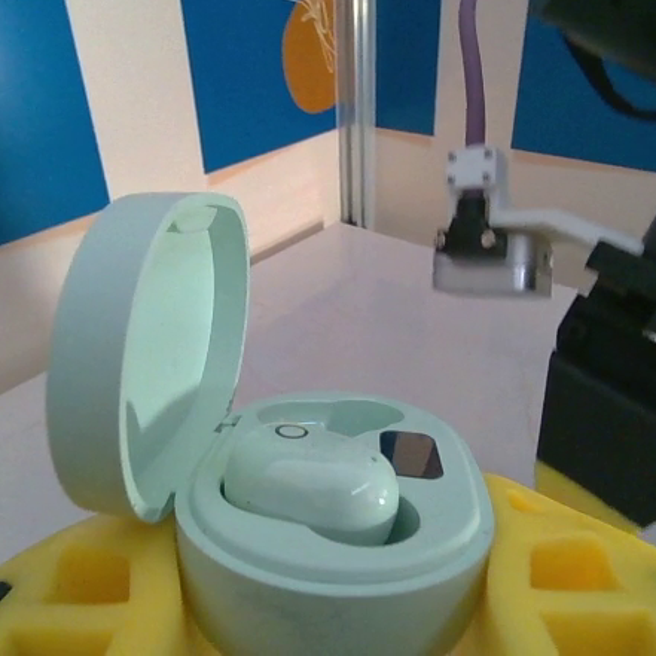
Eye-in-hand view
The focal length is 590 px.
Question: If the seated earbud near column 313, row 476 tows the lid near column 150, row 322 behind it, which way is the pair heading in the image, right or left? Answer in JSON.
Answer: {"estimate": "right"}

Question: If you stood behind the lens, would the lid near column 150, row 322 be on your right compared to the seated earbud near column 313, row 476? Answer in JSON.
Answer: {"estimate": "no"}

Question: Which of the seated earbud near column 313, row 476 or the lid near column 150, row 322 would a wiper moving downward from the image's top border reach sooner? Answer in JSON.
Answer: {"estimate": "the lid"}

